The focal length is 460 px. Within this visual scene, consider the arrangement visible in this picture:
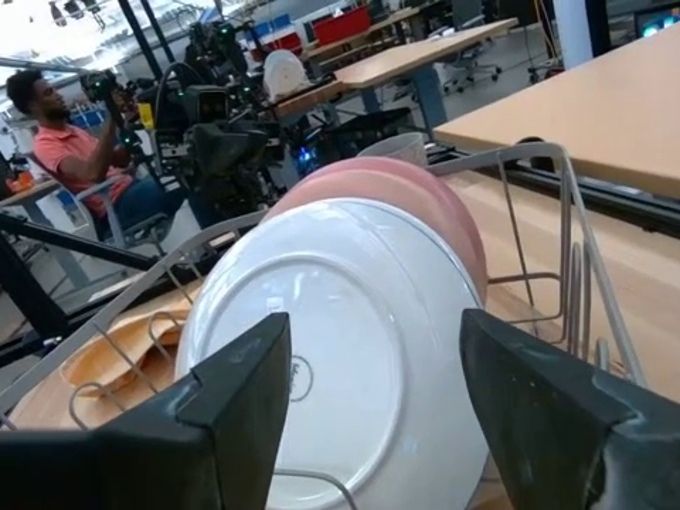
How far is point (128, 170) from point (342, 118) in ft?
4.278

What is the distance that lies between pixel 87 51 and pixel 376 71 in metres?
3.446

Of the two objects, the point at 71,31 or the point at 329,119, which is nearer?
the point at 329,119

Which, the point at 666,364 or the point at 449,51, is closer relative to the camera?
the point at 666,364

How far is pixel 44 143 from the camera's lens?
2.512 metres

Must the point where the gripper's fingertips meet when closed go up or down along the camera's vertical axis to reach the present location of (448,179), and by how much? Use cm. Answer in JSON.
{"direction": "up", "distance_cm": 13.9}

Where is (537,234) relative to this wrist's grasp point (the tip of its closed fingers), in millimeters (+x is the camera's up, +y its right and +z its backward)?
(40, 197, -374)

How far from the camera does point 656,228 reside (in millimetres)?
412

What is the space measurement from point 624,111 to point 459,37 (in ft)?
5.273

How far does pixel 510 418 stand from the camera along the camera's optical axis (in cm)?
8.5

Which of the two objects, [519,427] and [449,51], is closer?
[519,427]

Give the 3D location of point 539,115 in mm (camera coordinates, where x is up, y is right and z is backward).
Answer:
(266, 380, -878)

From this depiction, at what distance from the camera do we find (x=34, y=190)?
3138mm

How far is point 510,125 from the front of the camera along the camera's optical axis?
89.2 centimetres

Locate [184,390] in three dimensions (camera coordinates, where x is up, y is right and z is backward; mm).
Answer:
(-20, -23, -67)

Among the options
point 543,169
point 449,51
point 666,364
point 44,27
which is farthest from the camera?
point 44,27

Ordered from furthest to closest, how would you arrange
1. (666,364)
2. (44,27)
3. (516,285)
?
1. (44,27)
2. (516,285)
3. (666,364)

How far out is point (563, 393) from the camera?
0.223 feet

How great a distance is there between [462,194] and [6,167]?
3.861 m

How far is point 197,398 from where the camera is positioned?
64mm

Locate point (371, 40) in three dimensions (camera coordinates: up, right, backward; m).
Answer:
(2.149, 0.320, -4.603)

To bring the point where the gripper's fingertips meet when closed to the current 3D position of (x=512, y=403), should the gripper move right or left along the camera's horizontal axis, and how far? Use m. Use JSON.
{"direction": "right", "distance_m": 0.022}

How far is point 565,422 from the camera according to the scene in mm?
68

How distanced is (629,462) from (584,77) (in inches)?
45.22

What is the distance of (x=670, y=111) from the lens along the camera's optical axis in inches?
25.56

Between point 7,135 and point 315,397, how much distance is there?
15.120 ft

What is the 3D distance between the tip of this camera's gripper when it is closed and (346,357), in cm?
15.6
